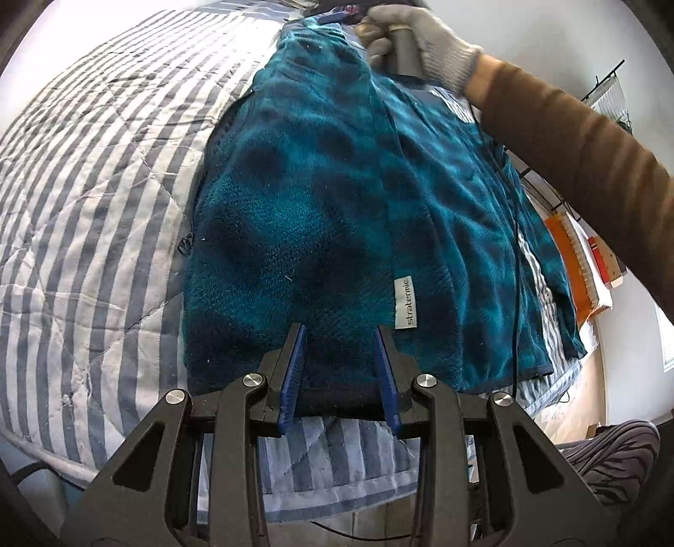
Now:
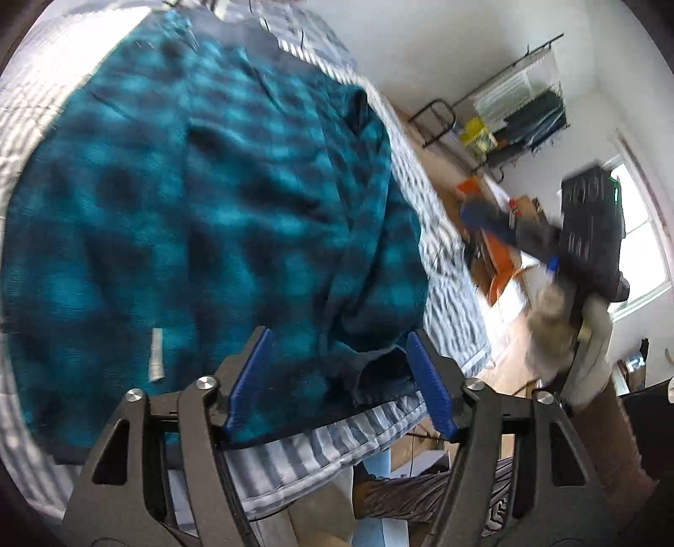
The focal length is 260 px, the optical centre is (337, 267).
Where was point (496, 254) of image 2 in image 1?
[575, 291]
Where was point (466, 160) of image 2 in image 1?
[547, 198]
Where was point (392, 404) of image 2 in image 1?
[533, 389]
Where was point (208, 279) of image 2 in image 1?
[437, 251]
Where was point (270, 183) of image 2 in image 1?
[454, 190]
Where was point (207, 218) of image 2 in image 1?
[425, 204]
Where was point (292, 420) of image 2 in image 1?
[490, 381]
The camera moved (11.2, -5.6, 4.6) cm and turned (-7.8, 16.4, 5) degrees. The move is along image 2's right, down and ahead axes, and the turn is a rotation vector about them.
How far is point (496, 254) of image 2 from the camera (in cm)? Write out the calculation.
In image 1: (575, 291)
Lens distortion: too large to triangulate
Depth ~ 152.6 cm
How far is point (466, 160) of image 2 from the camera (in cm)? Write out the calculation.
In image 1: (547, 198)
Lens distortion: too large to triangulate
Depth ~ 264.9 cm
